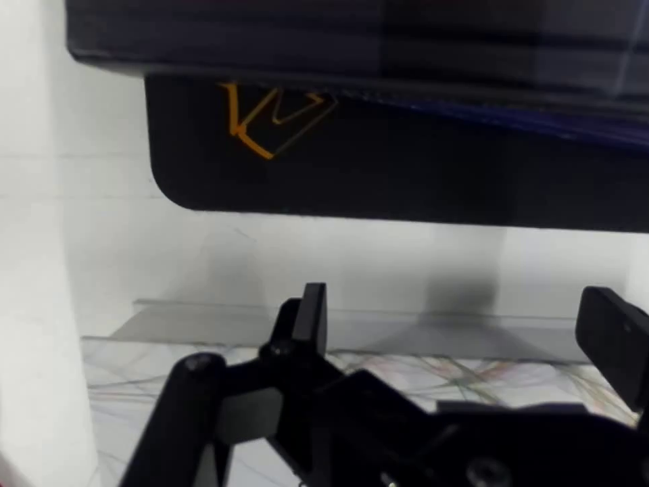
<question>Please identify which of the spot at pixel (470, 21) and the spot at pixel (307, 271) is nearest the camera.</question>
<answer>the spot at pixel (470, 21)</answer>
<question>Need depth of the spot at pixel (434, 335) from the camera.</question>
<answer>18.1 cm</answer>
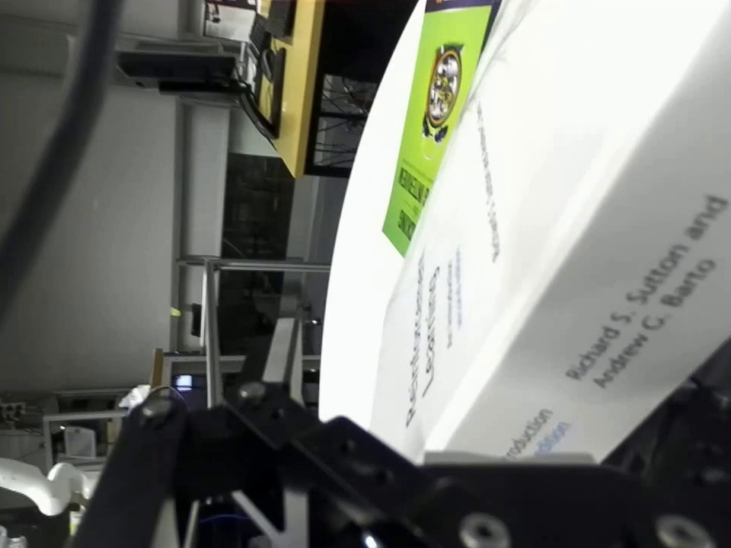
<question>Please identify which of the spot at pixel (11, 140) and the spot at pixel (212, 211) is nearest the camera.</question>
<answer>the spot at pixel (11, 140)</answer>
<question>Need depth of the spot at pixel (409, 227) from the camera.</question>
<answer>50.0 cm</answer>
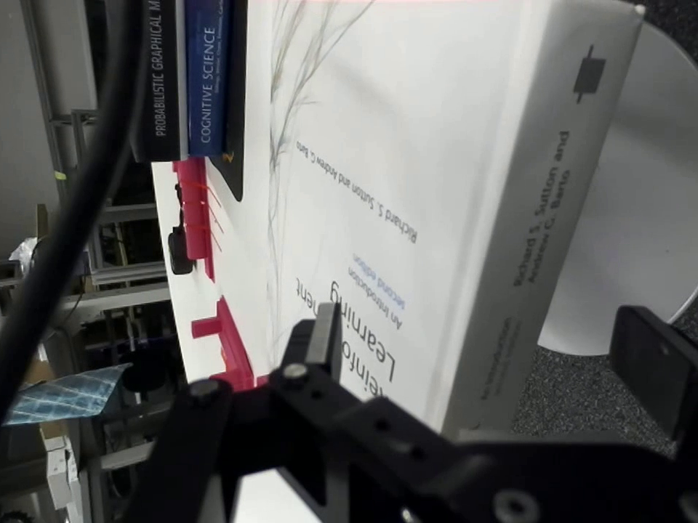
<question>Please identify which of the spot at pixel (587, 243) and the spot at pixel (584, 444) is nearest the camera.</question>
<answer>the spot at pixel (584, 444)</answer>
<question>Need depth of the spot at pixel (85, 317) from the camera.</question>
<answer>249.5 cm</answer>
